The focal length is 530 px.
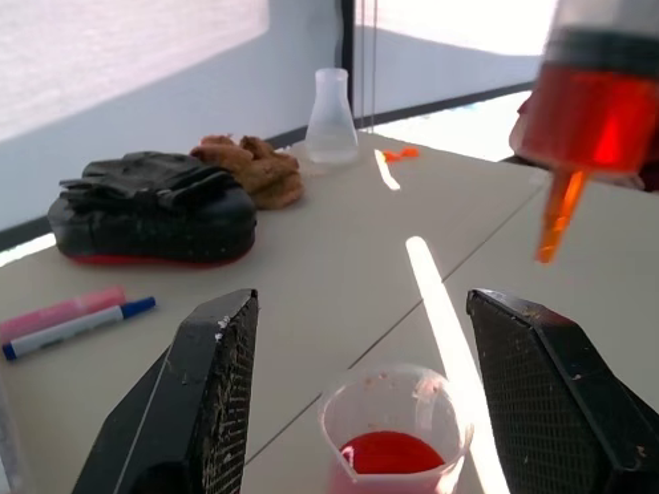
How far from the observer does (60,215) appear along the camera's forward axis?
537mm

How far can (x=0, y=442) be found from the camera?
0.917ft

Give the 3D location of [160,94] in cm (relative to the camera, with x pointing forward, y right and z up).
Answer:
(88.5, -28.5, 25.5)

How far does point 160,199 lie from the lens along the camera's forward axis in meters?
0.500

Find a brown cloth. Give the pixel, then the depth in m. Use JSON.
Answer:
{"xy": [250, 164], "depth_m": 0.643}

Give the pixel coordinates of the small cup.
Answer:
(396, 476)

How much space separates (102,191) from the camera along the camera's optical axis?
1.758ft

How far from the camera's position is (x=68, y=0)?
2.416 ft

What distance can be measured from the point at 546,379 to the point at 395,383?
0.737 ft

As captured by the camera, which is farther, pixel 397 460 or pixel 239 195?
pixel 239 195

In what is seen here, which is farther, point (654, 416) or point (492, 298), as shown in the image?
point (492, 298)

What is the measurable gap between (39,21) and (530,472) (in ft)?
2.755

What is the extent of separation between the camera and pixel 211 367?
2.74 inches

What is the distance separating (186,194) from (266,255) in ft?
0.342

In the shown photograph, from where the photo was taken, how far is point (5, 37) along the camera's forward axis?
2.255ft

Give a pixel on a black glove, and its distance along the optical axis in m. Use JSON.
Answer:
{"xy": [149, 203], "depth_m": 0.508}

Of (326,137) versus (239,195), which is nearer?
(239,195)

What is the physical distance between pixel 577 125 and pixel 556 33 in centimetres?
2.9

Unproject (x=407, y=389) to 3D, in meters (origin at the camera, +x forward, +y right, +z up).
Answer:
(0.288, 0.042, -0.079)

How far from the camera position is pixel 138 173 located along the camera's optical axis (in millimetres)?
574
